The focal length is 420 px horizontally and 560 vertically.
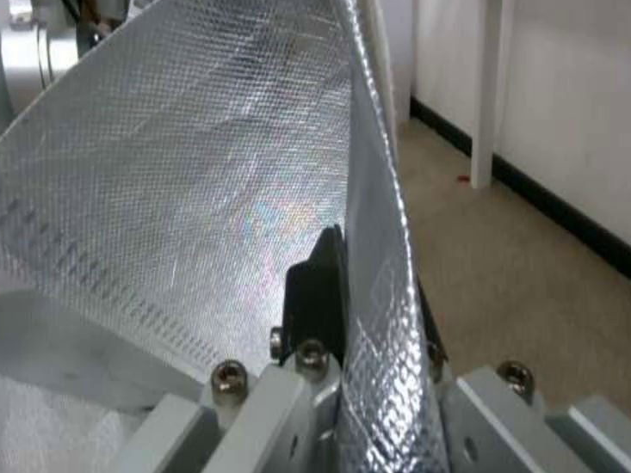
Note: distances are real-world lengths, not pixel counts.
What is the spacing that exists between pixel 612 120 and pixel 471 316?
0.412 metres

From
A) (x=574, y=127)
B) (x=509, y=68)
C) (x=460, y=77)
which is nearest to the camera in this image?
(x=574, y=127)

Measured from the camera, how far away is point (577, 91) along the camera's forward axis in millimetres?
908

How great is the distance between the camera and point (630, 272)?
866 millimetres

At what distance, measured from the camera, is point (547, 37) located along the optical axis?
956 mm

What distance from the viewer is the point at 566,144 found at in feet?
3.157

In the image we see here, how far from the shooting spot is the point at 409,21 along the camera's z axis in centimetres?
142.3

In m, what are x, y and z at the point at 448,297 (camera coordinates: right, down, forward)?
(0.277, 0.096, 0.883)

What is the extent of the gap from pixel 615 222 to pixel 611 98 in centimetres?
19.4

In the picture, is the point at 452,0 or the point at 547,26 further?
the point at 452,0

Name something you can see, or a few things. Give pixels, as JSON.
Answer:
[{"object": "foil wall", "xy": [178, 186]}]

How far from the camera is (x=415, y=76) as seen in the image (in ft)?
4.965

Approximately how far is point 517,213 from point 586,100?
10.03 inches

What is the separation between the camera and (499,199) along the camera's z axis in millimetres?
1119

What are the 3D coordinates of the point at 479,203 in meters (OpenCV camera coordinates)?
(0.438, -0.066, 1.124)

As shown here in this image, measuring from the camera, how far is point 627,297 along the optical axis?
2.738 feet

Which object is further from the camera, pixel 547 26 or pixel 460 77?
pixel 460 77

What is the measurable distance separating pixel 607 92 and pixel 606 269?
0.910ft
